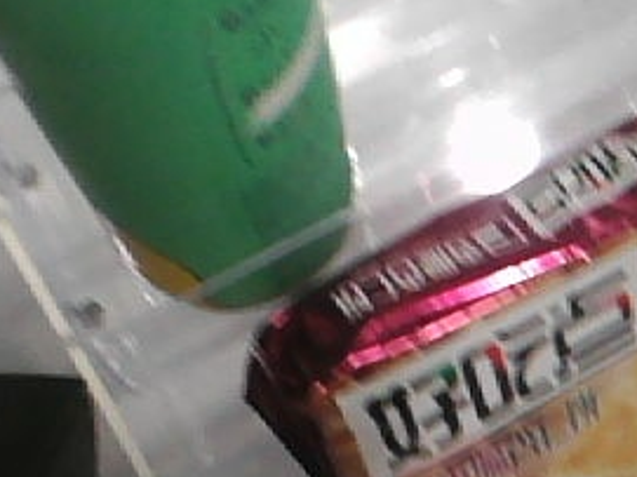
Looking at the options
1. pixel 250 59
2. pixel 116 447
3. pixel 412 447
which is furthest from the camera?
pixel 116 447

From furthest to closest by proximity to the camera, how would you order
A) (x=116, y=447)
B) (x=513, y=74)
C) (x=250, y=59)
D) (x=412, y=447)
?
(x=513, y=74) > (x=116, y=447) > (x=412, y=447) > (x=250, y=59)

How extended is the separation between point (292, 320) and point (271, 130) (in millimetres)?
54

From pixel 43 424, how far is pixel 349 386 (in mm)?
156

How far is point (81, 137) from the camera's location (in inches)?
9.28

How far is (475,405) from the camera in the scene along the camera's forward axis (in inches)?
10.70

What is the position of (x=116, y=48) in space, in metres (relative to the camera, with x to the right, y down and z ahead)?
(-0.035, -0.033, 0.203)

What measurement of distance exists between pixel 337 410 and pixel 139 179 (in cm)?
6.7

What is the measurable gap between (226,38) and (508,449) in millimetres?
135

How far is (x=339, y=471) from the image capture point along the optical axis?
10.81 inches

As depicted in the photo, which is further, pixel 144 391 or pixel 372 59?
pixel 372 59

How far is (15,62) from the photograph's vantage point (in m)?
0.22

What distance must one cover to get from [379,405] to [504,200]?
0.06 meters

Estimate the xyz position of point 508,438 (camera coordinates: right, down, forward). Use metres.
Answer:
(0.047, 0.049, 0.283)

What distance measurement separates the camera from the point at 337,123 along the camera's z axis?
264 mm

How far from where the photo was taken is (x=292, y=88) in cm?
23.3

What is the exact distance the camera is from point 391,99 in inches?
17.42

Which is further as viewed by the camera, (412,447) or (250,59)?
(412,447)

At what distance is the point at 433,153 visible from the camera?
1.402 feet

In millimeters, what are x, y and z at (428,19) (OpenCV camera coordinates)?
(44, -88, 459)

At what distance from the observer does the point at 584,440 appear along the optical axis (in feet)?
0.98

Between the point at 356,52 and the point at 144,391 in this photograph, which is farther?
the point at 356,52

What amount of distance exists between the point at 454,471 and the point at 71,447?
0.628 ft
